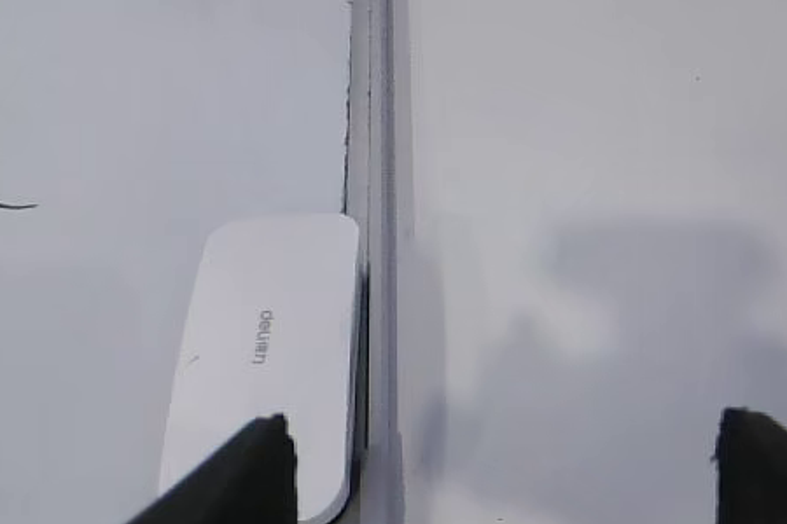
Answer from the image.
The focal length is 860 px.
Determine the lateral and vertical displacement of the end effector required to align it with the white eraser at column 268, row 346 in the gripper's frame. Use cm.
Left: 8.0 cm, down: 7.1 cm

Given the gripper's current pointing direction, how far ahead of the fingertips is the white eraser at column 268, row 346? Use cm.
17.1 cm

